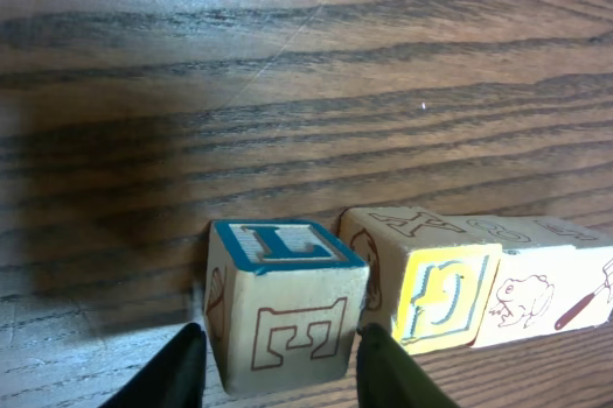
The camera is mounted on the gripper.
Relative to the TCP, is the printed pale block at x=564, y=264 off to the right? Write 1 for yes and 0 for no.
1
